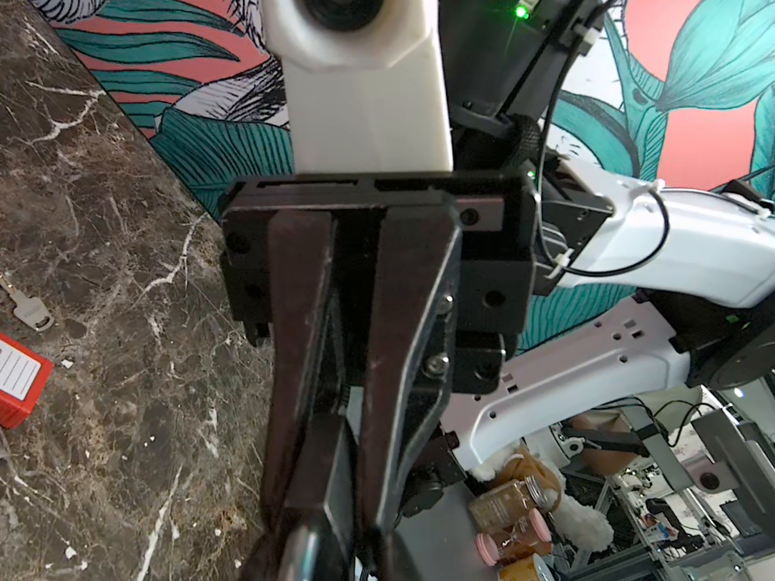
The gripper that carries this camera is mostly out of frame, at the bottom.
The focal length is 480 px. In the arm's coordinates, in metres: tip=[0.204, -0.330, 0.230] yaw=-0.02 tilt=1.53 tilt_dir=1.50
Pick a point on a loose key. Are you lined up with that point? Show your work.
Loose key: at (20, 300)
Where the gripper would land, going straight down: (321, 561)
Error right in the image ≈ -0.074 m
Error up in the image ≈ 0.227 m
Image right, in the arm's axes = (cos(yaw), sin(yaw)) = (cos(-0.02), sin(-0.02)) = (1.000, -0.020)
Image up, in the arm's axes = (-sin(yaw), cos(yaw)) = (0.020, 1.000)
Move = error right * image right + error up * image up = -0.074 * (1.000, -0.020) + 0.227 * (0.020, 1.000) = (-0.069, 0.228) m
Goal = tip + move = (0.204, -0.330) + (-0.069, 0.228) = (0.135, -0.102) m
Length of the move = sqrt((-0.069)^2 + 0.228^2) = 0.238 m
Lined up (within 0.02 m)? 0.238 >= 0.02, so no
